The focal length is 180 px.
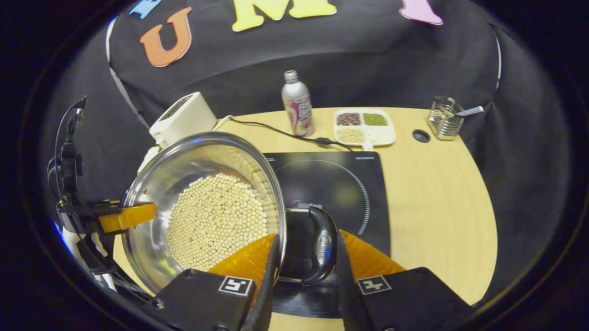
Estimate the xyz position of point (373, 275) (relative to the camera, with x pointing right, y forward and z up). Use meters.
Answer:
(0.043, 0.073, -0.070)

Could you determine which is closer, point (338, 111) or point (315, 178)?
point (315, 178)

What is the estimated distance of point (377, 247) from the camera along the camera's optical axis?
211mm

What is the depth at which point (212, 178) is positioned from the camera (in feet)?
0.810

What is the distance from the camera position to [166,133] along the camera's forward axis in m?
0.408

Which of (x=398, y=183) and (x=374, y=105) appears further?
(x=374, y=105)

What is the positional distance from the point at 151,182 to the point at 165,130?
0.276m

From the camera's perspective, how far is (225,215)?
0.216 metres

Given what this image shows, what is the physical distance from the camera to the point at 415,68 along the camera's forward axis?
0.403m

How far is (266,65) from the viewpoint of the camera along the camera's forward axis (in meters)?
0.512

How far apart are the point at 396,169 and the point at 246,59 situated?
60.0 centimetres

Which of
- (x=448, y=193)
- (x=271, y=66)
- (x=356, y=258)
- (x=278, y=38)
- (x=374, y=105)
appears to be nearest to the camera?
(x=356, y=258)

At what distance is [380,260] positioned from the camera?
0.087 meters

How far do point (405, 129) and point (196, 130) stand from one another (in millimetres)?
631

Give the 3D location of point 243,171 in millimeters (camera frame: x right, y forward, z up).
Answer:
(-66, 222, -8)

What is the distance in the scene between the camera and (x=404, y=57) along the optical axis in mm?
385

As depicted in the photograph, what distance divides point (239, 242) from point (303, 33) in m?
0.615

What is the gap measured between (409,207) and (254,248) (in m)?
0.287

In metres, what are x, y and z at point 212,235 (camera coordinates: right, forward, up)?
(-0.111, 0.201, -0.105)

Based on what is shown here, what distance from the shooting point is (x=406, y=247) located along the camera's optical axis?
0.734 ft

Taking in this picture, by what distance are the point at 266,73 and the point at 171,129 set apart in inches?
14.95

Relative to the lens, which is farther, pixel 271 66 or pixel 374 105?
pixel 374 105

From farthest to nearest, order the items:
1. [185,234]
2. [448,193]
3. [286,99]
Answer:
[286,99] > [448,193] > [185,234]
